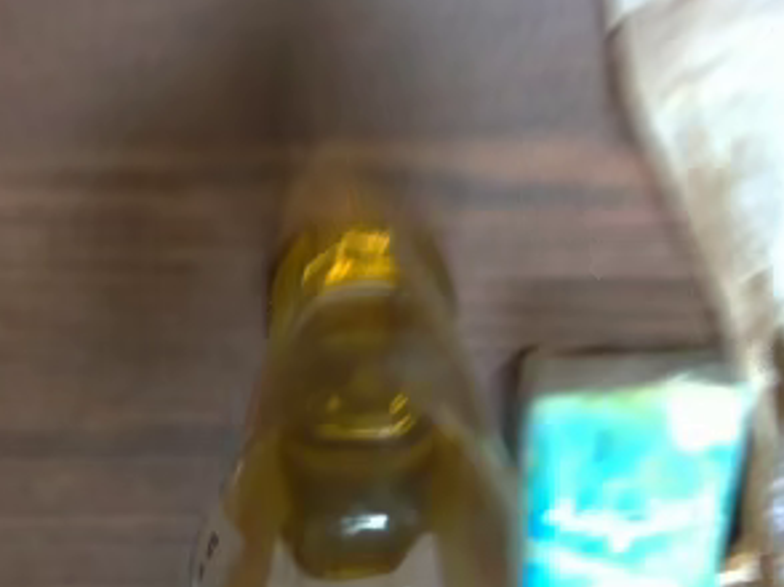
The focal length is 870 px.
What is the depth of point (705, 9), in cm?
18.2
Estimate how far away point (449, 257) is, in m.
0.215
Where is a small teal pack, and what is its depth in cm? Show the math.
Pixel: (633, 417)
Edge pixels: (530, 500), (735, 498)
Apparent size = √((735 − 530)² + (500 − 498)²) = 205 px
True size ≈ 4.8 cm
Depth = focal length × true size ÷ apparent size = 870 × 4.8 ÷ 205 = 20.4 cm
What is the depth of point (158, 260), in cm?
21.7
